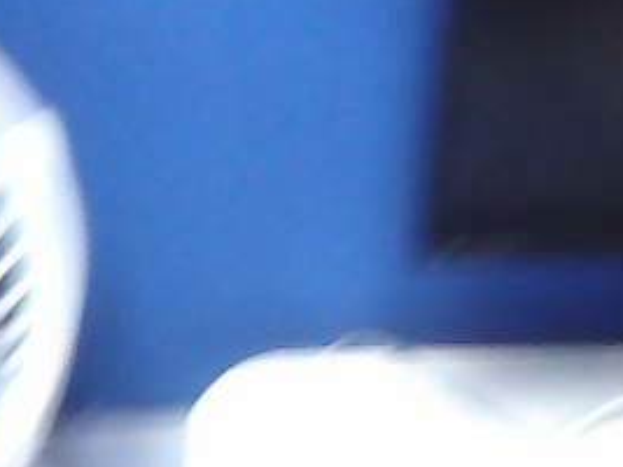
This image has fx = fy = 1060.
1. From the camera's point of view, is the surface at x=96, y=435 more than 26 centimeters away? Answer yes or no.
Yes
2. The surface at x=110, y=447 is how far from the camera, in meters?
Roughly 0.531 meters
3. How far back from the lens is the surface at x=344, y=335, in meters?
Roughly 0.584 meters
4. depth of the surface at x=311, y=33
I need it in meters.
Roughly 0.492 meters
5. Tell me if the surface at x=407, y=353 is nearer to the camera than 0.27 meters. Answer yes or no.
No
